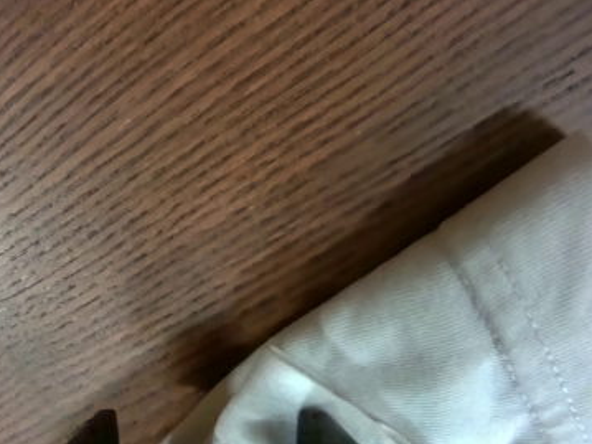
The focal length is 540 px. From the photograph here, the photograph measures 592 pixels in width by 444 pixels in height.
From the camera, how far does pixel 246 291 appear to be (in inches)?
4.00

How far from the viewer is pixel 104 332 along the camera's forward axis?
4.04 inches

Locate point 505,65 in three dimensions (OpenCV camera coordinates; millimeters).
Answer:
(33, -25, 91)

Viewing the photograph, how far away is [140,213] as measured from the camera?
95mm

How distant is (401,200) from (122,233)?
51 millimetres

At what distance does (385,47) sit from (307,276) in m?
0.042

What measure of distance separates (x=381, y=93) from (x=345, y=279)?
0.112 ft

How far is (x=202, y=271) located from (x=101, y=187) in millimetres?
24

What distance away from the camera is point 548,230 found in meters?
0.084

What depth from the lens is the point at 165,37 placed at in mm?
86

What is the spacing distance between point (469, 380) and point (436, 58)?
0.053 m

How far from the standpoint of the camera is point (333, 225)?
9.8cm

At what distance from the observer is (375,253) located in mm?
101

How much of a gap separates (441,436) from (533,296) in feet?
0.097

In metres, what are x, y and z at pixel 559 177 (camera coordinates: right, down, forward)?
(0.038, -0.006, 0.084)

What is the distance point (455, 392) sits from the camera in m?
0.093

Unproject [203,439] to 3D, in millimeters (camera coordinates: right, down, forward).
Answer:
(-18, 41, 99)

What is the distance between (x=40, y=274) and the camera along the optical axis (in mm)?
98
